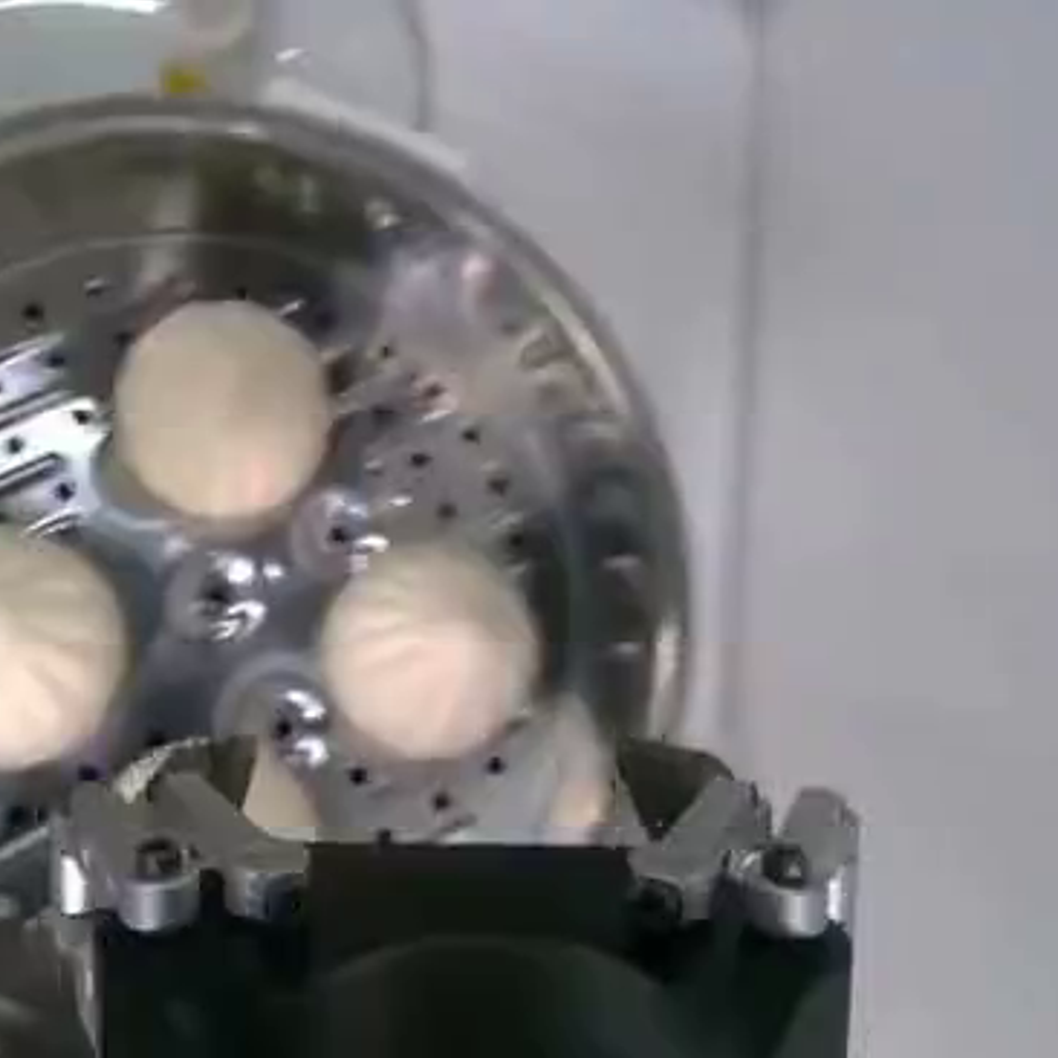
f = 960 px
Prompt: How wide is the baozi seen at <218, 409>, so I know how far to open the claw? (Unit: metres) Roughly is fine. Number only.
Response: 0.08

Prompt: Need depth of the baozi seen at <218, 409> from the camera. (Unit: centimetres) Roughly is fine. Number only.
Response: 33

